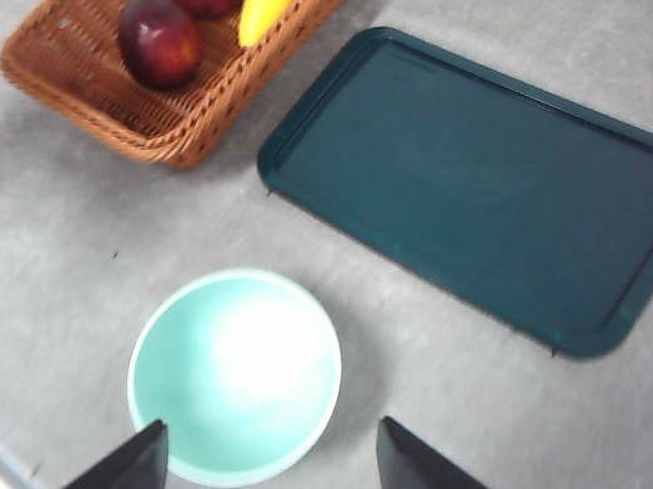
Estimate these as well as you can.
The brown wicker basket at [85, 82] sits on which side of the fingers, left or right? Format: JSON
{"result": "left"}

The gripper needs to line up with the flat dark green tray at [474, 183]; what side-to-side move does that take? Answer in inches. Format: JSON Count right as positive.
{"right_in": 5.4}

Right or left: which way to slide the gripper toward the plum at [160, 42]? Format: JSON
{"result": "left"}

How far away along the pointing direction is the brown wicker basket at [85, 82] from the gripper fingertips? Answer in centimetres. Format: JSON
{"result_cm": 40.8}

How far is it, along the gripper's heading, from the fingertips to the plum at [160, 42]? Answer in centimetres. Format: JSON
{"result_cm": 35.5}

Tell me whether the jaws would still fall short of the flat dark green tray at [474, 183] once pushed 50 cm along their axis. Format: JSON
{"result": false}

